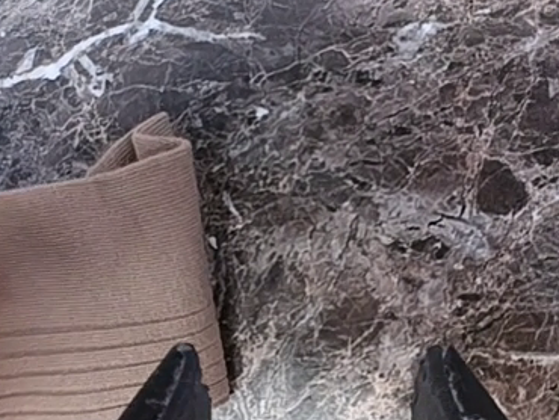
Operator: Which has the larger depth value, point (x=46, y=71) or point (x=464, y=46)?
Robot: Point (x=46, y=71)
Operator: closest to cam between point (x=101, y=301) and point (x=289, y=41)?
Robot: Point (x=101, y=301)
Operator: Point (x=101, y=301) to point (x=408, y=336), how far in inches?
Robot: 3.6 in
Operator: What's the 3D distance point (x=389, y=280) to point (x=464, y=46) in inches?
Robot: 3.0 in
Operator: For this image, determine the depth of point (x=408, y=336). In inches, please.
Robot: 5.9 in
